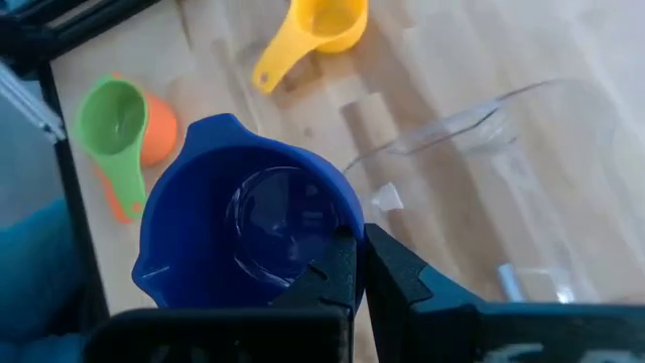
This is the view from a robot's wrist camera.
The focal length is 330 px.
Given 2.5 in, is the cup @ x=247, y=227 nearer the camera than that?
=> No.
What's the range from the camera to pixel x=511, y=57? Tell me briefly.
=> 11.9 in or so.
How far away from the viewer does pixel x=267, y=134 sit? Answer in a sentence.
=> Pixel x=267, y=134 sits about 13.5 in away.
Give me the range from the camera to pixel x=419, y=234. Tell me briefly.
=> Roughly 11.9 in.
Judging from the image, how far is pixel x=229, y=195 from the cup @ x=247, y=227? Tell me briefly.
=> About 0.6 in, straight-line.
